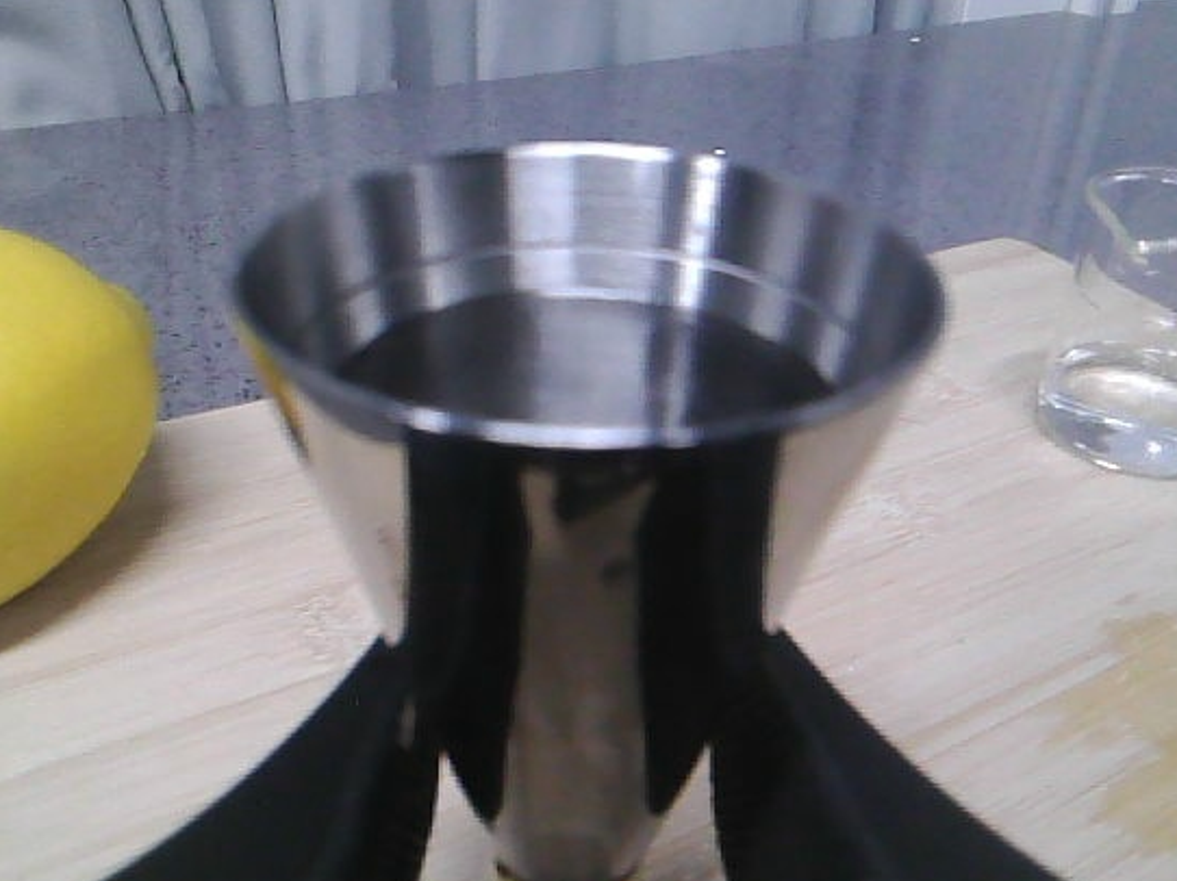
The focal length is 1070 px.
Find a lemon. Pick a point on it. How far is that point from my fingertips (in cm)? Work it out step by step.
Where the fingertips would meet: at (584, 687), depth ≈ 11.6 cm
Lemon: at (24, 378), depth ≈ 18.2 cm
Forward = object depth − fingertip depth = 18.2 − 11.6 = 6.6 cm
Right of the fingertips ≈ -9.4 cm
Down from the fingertips ≈ -3.4 cm
Straight-line distance = √(forward² + right² + down²) = √(6.6² + (-9.4)² + (-3.4)²) = 12.0 cm
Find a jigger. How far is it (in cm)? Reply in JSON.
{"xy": [583, 378], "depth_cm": 9.1}
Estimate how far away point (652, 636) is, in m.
0.071
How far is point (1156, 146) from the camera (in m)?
0.547
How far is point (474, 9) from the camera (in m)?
0.606
